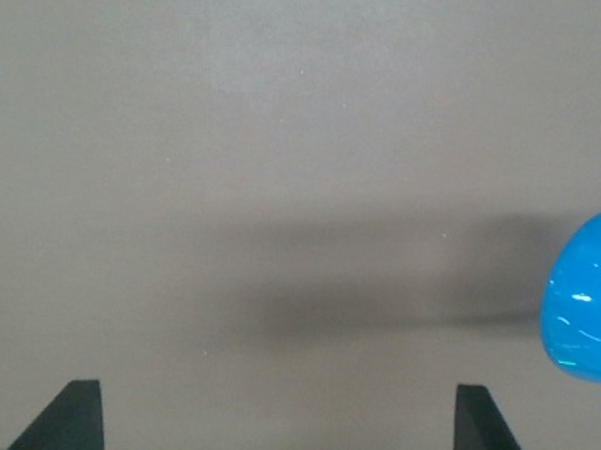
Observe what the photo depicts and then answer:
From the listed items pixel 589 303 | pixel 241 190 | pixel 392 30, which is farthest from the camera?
pixel 241 190

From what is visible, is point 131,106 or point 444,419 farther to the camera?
point 444,419

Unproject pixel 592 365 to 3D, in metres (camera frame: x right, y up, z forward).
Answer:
(0.172, -0.083, 0.352)

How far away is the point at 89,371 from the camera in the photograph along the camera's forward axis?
606 mm

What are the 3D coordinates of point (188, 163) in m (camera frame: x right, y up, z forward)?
(-0.104, 0.058, 0.561)

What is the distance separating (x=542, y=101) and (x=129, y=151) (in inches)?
15.14

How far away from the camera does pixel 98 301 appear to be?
0.592 meters

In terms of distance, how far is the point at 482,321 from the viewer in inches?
22.87

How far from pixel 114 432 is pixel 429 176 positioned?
1.310 ft

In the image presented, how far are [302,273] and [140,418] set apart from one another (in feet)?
0.715

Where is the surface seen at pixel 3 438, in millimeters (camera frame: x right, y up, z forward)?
(-295, -212, 624)

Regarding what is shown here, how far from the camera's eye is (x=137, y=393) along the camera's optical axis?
60.9 centimetres

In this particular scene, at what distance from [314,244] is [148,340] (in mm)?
187

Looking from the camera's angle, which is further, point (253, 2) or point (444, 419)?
point (444, 419)

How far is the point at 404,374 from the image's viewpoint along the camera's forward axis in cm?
59.4

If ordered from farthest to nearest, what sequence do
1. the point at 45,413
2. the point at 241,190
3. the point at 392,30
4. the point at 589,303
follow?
the point at 241,190 > the point at 392,30 > the point at 589,303 > the point at 45,413

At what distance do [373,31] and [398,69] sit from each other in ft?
0.133

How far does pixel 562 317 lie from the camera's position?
1.163 ft

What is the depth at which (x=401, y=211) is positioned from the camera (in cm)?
56.2

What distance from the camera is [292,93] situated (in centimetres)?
54.4

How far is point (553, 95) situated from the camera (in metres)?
0.535

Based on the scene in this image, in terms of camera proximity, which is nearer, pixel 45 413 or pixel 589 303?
pixel 45 413

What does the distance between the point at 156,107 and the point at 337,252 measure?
216 millimetres
